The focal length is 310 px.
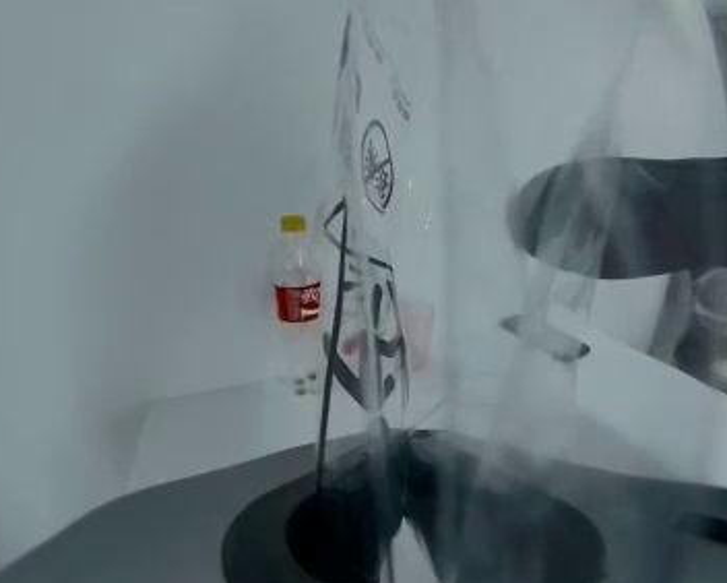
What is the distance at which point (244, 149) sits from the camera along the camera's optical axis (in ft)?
1.09

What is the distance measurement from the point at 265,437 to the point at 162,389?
0.16 meters

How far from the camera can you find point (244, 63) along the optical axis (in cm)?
29.6

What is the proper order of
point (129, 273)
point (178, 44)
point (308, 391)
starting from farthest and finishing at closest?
point (308, 391)
point (129, 273)
point (178, 44)

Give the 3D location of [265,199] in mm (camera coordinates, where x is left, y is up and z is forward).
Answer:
(118, 108, 358)

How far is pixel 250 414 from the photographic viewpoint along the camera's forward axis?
0.39 metres

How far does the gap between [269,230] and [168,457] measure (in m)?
0.30

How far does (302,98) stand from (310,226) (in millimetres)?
156

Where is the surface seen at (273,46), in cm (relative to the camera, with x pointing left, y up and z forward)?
(11.1, 28.0, 29.9)

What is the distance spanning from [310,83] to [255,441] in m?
0.43

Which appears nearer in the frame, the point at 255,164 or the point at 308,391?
the point at 255,164

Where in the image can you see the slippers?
[647,216]

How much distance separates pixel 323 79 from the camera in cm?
33.1

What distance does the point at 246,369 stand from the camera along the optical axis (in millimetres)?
423

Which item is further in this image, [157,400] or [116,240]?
[157,400]

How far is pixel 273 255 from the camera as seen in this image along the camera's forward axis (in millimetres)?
376

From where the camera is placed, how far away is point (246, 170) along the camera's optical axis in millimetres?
340

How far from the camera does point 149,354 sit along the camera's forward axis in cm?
36.7
